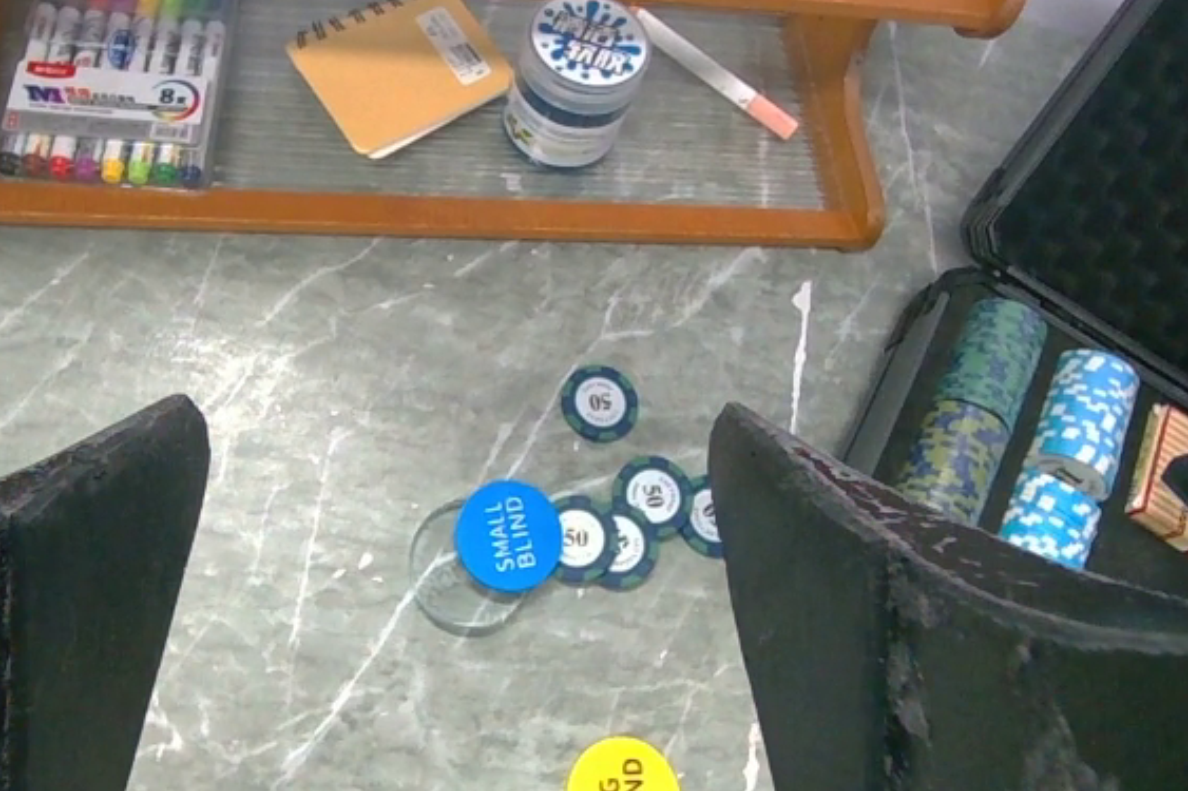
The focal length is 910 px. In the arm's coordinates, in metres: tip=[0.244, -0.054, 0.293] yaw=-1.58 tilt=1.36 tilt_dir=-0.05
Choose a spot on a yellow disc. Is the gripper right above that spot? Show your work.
Yellow disc: pixel (636, 770)
Going straight down, the gripper lands at: (351, 638)
Error right in the image ≈ 0.126 m
Error up in the image ≈ -0.052 m
Image right, in the arm's axes = (cos(yaw), sin(yaw)) = (cos(-1.58), sin(-1.58)) = (-0.009, -1.000)
Image up, in the arm's axes = (-sin(yaw), cos(yaw)) = (1.000, -0.009)
Move = error right × image right + error up × image up = 0.126 × (-0.009, -1.000) + (-0.052) × (1.000, -0.009) = (-0.053, -0.126) m
Goal = tip + move = (0.244, -0.054) + (-0.053, -0.126) = (0.191, -0.180) m
Length of the move = √((-0.053)² + (-0.126)²) = 0.137 m
Lined up (within 0.02 m)? 0.137 ≥ 0.02, so no
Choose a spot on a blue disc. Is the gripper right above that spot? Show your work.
Blue disc: pixel (505, 536)
Going straight down, the gripper lands at: (351, 638)
Error right in the image ≈ 0.065 m
Error up in the image ≈ 0.044 m
Image right, in the arm's axes = (cos(yaw), sin(yaw)) = (cos(-1.58), sin(-1.58)) = (-0.009, -1.000)
Image up, in the arm's axes = (-sin(yaw), cos(yaw)) = (1.000, -0.009)
Move = error right × image right + error up × image up = 0.065 × (-0.009, -1.000) + 0.044 × (1.000, -0.009) = (0.043, -0.065) m
Goal = tip + move = (0.244, -0.054) + (0.043, -0.065) = (0.287, -0.119) m
Length of the move = √(0.043² + (-0.065)²) = 0.078 m
Lined up (within 0.02 m)? 0.078 ≥ 0.02, so no
